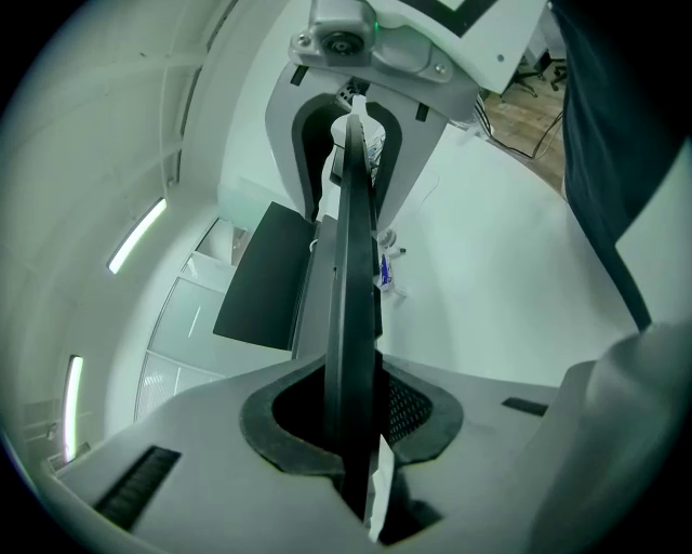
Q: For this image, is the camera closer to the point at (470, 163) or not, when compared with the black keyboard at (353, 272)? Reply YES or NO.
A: NO
